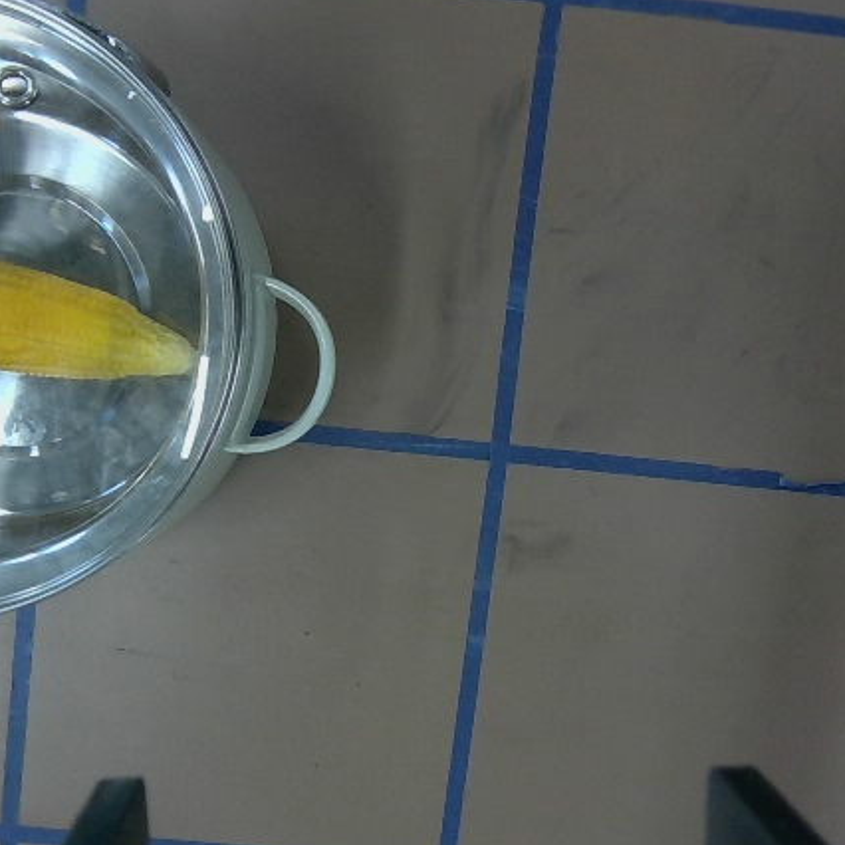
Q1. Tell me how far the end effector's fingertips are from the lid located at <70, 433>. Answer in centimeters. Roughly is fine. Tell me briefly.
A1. It's 32 cm.

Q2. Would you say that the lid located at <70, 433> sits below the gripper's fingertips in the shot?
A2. No.

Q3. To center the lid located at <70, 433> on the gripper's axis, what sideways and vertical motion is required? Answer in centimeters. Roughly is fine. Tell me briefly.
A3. Shift 15 cm left and 4 cm up.

